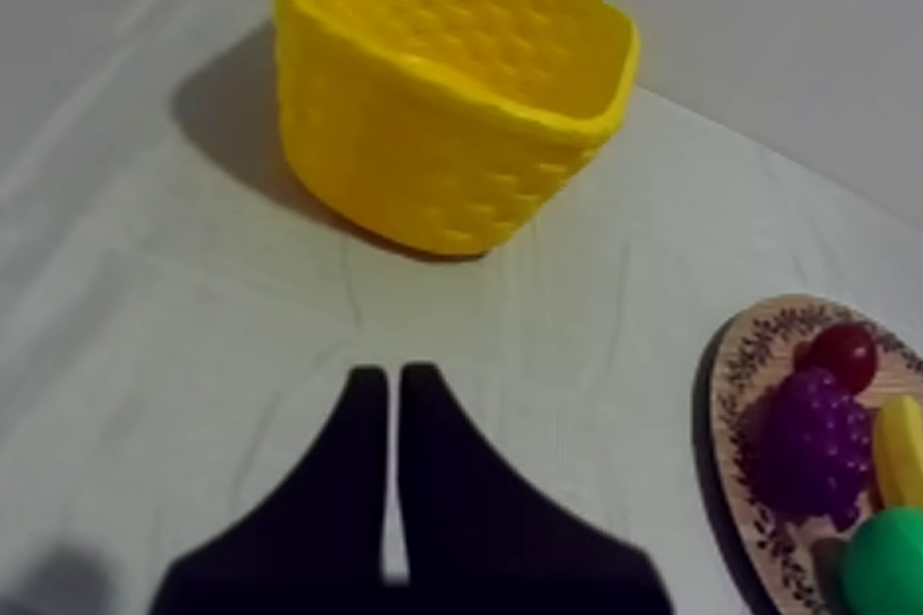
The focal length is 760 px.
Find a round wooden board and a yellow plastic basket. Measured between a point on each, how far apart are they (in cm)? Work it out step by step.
Round wooden board: pixel (792, 551), depth ≈ 33.6 cm
Yellow plastic basket: pixel (431, 136), depth ≈ 35.6 cm
Offset in the image plane ≈ 28.7 cm
Depth offset = 35.6 − 33.6 = 2.0 cm
Distance = √(offset in the image plane² + depth offset²) = √(28.7² + 2.0²) = 28.8 cm
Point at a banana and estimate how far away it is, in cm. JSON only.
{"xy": [902, 458], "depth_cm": 38.1}
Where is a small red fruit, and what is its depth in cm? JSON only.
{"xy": [843, 348], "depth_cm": 41.8}
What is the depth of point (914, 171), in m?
0.647
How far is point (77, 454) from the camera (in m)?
0.279
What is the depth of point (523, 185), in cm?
37.7
